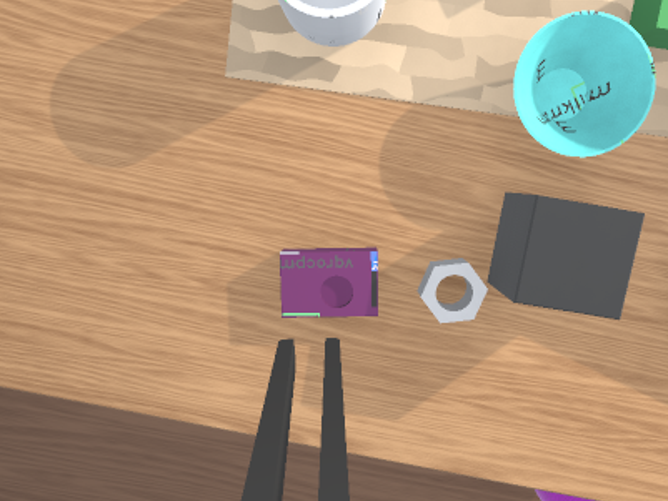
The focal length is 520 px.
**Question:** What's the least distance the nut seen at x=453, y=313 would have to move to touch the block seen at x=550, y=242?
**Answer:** 0.4 centimeters.

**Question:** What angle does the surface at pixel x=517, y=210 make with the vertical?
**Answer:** 0°.

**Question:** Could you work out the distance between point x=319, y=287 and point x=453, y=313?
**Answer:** 9.1 centimeters.

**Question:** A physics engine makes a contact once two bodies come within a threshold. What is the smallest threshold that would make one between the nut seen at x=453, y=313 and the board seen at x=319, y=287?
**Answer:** 2.8 centimeters.

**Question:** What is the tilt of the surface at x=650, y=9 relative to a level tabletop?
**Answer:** 90°.

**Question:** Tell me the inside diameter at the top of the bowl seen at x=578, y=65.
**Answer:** 8.1 centimeters.

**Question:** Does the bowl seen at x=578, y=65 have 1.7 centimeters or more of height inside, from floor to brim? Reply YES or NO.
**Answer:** YES.

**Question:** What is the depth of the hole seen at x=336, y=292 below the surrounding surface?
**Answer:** 0.5 centimeters.

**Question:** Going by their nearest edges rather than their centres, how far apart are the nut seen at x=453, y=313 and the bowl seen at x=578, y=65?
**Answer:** 8.6 centimeters.

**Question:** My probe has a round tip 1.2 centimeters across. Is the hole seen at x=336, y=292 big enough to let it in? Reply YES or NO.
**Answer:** YES.

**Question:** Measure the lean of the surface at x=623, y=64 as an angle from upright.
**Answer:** 34°.

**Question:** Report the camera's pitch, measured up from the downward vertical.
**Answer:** 8°.

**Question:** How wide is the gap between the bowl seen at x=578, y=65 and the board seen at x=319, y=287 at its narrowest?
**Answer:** 11.8 centimeters.

